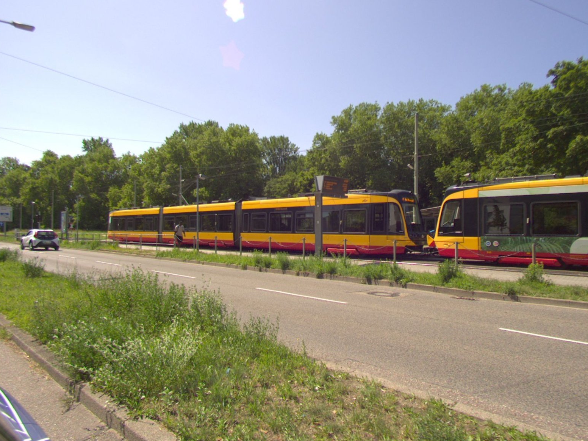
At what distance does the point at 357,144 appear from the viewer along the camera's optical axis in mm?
59955

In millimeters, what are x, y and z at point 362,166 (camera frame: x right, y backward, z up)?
(11122, -60734, 8556)

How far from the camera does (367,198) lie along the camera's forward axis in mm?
19008

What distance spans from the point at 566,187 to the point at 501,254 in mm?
3261

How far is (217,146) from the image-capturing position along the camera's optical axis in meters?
80.2

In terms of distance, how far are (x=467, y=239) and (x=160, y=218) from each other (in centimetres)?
2667

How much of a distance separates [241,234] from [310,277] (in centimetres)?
1373

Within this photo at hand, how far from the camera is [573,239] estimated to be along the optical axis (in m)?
13.0

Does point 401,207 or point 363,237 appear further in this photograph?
point 401,207

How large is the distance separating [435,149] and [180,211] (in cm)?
4217

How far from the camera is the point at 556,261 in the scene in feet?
43.6

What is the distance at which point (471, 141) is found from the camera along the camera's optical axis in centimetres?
5167

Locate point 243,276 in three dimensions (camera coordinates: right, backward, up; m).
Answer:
(-1.74, -13.34, -1.90)

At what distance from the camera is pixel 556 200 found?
43.7 ft

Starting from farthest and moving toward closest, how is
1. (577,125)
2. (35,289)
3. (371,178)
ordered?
(371,178)
(577,125)
(35,289)

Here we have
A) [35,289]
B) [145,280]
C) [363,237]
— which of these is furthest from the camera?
[363,237]

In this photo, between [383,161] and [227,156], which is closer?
[383,161]

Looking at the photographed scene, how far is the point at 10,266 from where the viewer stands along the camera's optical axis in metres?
13.6

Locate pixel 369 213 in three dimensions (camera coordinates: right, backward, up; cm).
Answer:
(383, -1884, 35)

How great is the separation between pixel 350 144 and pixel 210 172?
32208 millimetres

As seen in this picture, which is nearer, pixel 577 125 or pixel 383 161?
pixel 577 125

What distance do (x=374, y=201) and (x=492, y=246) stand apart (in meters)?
5.93

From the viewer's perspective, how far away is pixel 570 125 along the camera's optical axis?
97.7ft
